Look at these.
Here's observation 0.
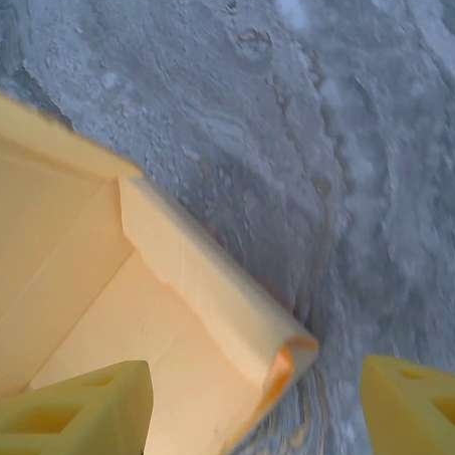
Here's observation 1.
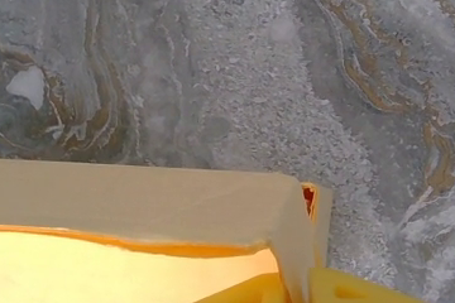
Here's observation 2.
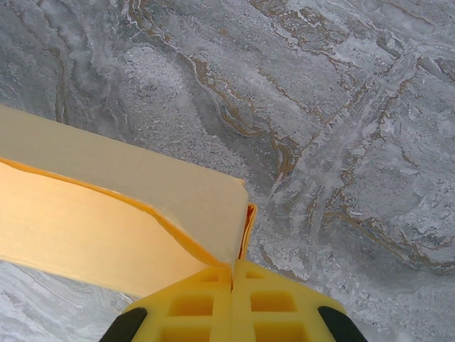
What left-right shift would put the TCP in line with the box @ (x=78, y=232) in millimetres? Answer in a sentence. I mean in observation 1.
Compared with the fingertips, the box @ (x=78, y=232) sits off to the side by 38 millimeters left.
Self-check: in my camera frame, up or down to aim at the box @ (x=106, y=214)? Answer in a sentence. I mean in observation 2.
In the camera picture, the jaws need to travel toward the box @ (x=106, y=214) by going up.
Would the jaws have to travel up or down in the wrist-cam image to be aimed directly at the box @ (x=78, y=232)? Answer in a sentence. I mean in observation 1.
To line up on the box @ (x=78, y=232), the camera view shows the gripper should go up.
